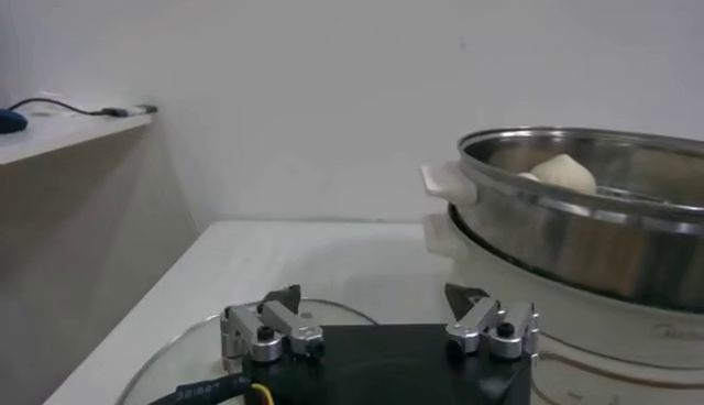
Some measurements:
Guess how far pixel (421, 288) is from the lens. Use centimetres. Leave out the unit. Answer: 51.3
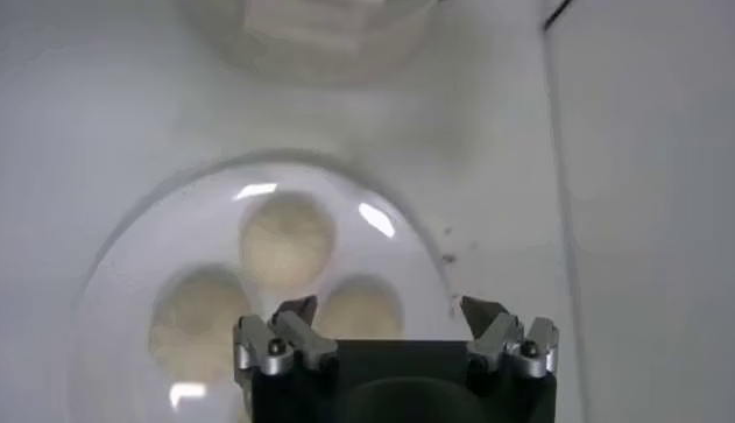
Guess how far pixel (659, 373) is from the lens. Use centimetres. Leave out the unit. Answer: 33.4
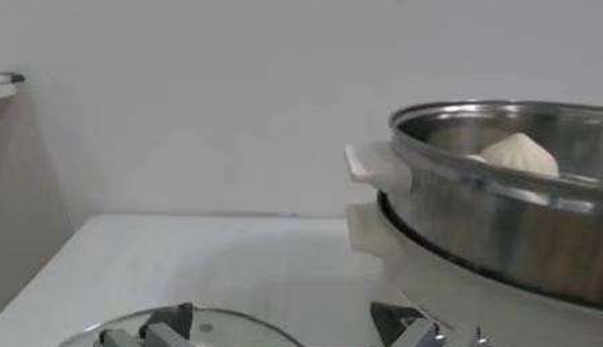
Guess how far pixel (175, 183) is from the lens. Use centimetres. Leave out the unit. Answer: 69.8
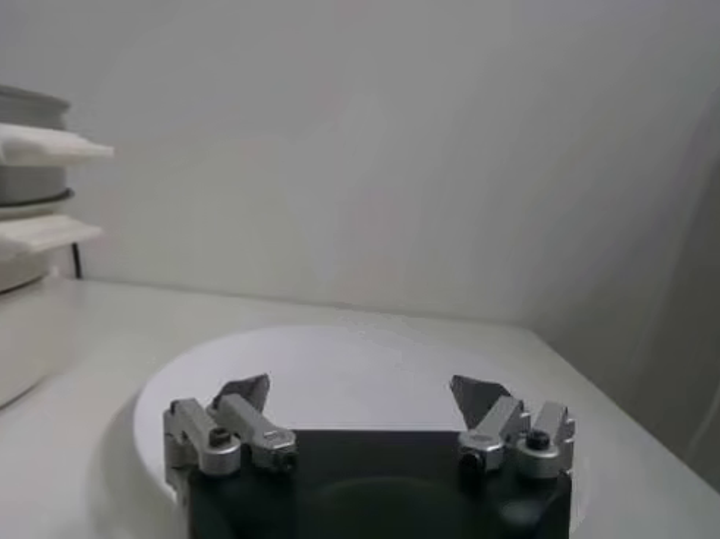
Guess how far pixel (716, 466) is from the lens. Use centimetres. Leave out the unit. Answer: 64.4
